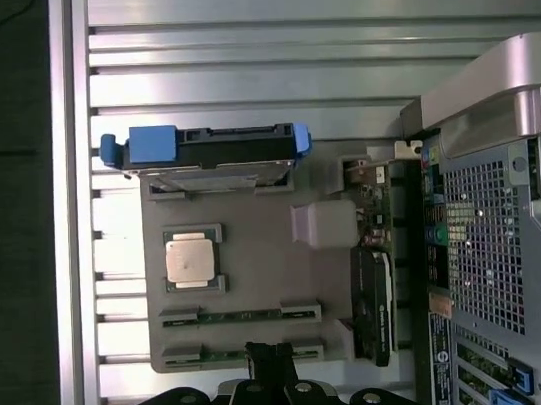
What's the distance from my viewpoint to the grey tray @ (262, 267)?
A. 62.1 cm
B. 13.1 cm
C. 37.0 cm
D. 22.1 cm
C. 37.0 cm

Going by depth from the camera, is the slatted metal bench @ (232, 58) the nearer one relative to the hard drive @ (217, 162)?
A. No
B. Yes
A. No

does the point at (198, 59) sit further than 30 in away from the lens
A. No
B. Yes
A. No

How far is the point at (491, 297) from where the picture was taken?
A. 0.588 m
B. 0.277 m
B. 0.277 m

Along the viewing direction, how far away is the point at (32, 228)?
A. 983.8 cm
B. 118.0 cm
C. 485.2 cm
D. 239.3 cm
B. 118.0 cm

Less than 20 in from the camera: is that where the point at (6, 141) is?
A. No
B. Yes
A. No

